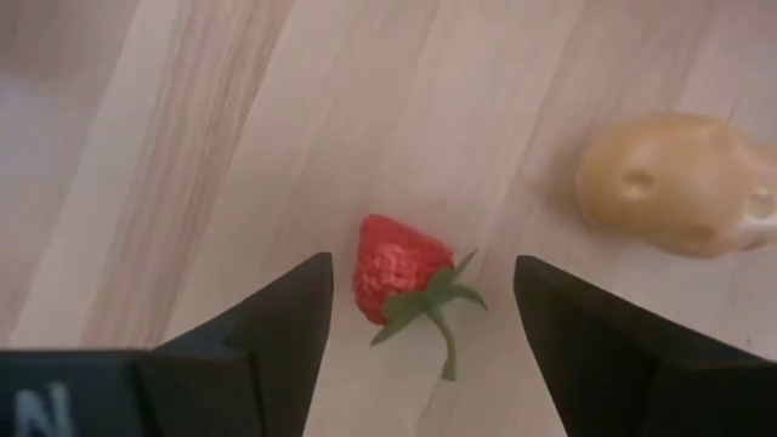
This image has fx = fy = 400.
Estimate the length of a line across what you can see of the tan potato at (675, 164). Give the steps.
Real size ≈ 4.3 cm
Edges: (675, 113), (675, 254)
Size in the image = 254 − 113 = 141 px
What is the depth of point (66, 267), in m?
0.128
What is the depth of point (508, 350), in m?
0.140
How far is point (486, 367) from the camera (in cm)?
13.9
